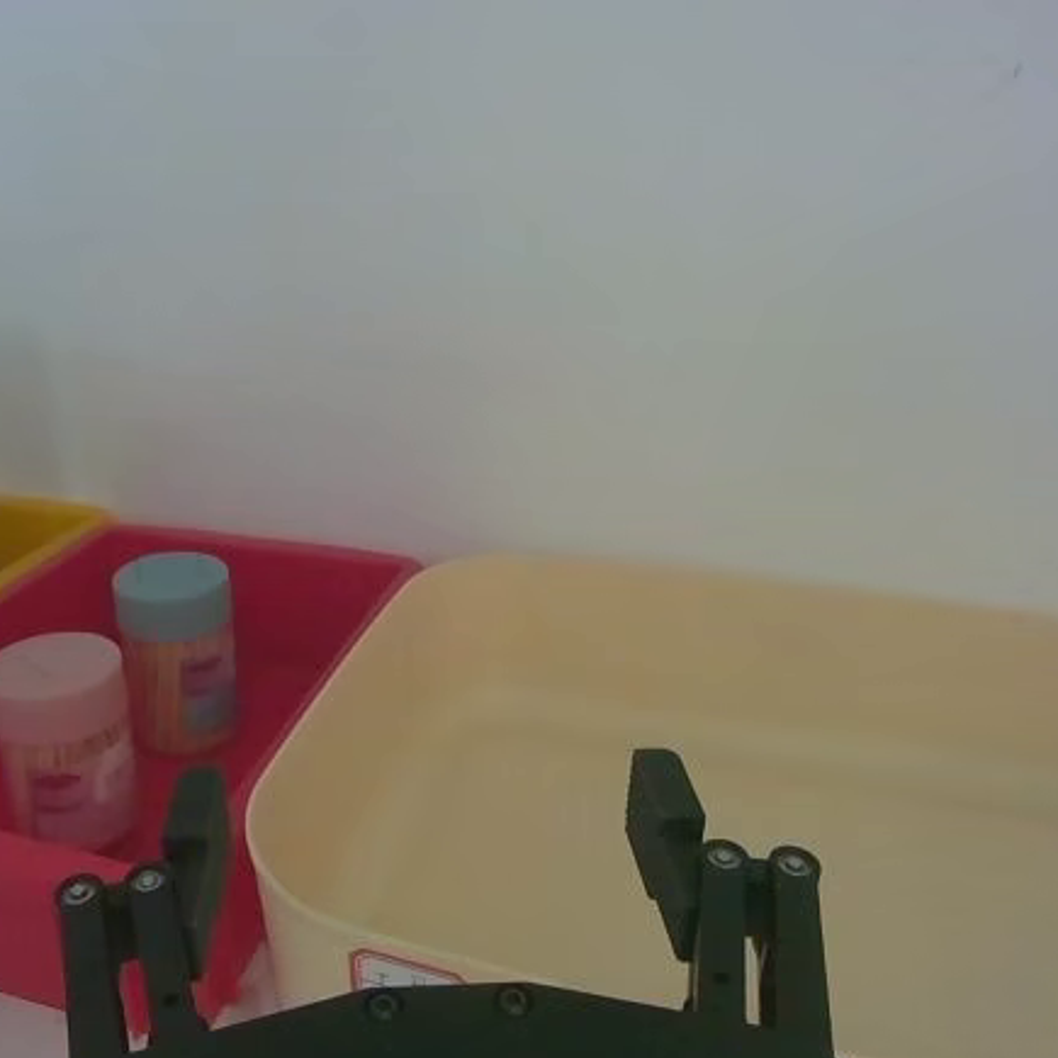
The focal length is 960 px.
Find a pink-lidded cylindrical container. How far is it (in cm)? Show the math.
Pixel: (54, 687)
Edge pixels: (1, 750), (129, 734)
Span in pixels = √((129 - 1)² + (750 - 734)²) = 129 px
True span ≈ 4.3 cm
Distance from the camera = focal length · true span / span in pixels = 960 · 4.3 / 129 = 32.0 cm
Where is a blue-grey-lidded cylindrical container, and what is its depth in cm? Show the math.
Pixel: (173, 594)
Edge pixels: (169, 552), (181, 751)
Span in pixels = √((181 - 169)² + (751 - 552)²) = 199 px
True span ≈ 8.8 cm
Distance from the camera = focal length · true span / span in pixels = 960 · 8.8 / 199 = 42.5 cm
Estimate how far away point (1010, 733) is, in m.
0.40
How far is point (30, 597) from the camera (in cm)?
43.8
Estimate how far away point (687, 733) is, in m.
0.44
